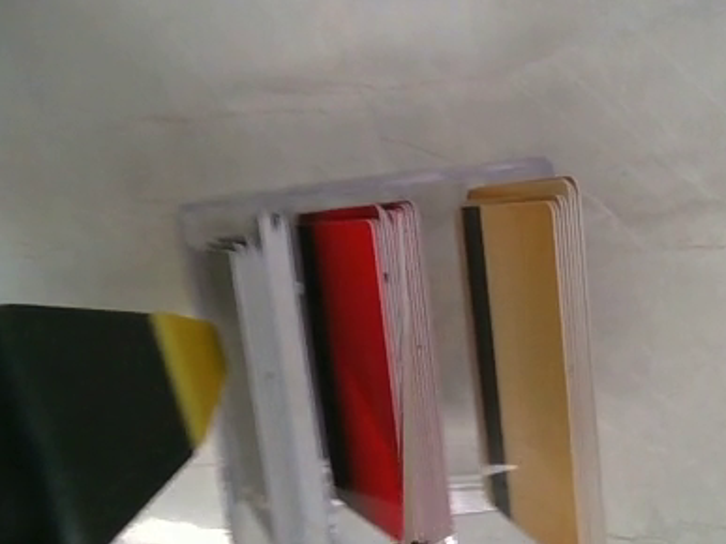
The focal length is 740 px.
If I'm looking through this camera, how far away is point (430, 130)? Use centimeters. 23.2 centimeters
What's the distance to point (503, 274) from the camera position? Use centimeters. 17.4 centimeters
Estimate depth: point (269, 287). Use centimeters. 18.9 centimeters
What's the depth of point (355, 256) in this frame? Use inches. 7.3 inches
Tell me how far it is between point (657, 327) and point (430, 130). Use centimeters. 9.4 centimeters
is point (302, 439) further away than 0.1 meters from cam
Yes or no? Yes
